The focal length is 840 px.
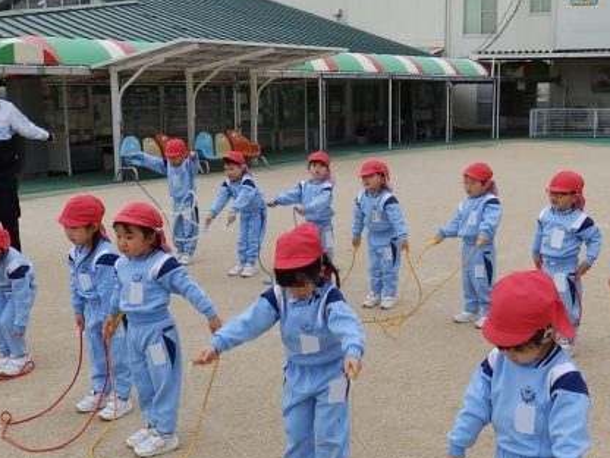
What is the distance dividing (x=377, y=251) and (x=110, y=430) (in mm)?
3732

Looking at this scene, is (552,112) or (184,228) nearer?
(184,228)

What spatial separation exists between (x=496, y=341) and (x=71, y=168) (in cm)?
1837

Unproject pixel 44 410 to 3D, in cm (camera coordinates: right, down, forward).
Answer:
(-179, 126, 596)

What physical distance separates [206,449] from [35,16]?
745 inches

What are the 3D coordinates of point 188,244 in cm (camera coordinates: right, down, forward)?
(-148, 20, 1088)

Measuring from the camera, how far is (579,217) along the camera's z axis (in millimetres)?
6620

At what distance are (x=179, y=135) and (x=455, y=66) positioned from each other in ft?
35.4

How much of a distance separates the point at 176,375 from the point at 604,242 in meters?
8.03

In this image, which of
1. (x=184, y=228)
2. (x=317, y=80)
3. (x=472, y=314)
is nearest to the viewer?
(x=472, y=314)

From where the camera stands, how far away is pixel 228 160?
9970 mm

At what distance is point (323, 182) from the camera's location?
9.27 m

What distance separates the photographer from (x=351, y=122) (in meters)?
30.2

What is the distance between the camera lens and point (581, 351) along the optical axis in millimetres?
6946

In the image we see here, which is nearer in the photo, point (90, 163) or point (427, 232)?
point (427, 232)

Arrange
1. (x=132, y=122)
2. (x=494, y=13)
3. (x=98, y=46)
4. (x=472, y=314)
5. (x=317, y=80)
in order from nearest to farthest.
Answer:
1. (x=472, y=314)
2. (x=98, y=46)
3. (x=132, y=122)
4. (x=317, y=80)
5. (x=494, y=13)

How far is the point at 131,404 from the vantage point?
19.5ft

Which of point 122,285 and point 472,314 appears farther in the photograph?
point 472,314

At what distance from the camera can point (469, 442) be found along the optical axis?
339cm

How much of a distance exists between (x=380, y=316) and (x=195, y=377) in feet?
7.66

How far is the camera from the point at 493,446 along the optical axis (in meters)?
5.12

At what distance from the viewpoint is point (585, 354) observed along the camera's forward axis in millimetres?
6866

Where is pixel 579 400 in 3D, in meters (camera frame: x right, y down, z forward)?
(1.04, 0.65, 3.09)
